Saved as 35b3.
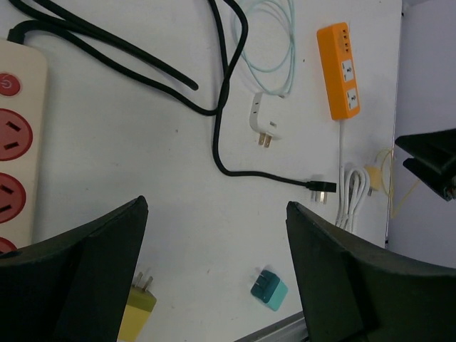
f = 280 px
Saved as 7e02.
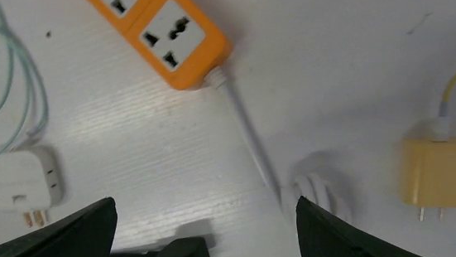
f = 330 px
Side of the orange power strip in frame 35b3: right.
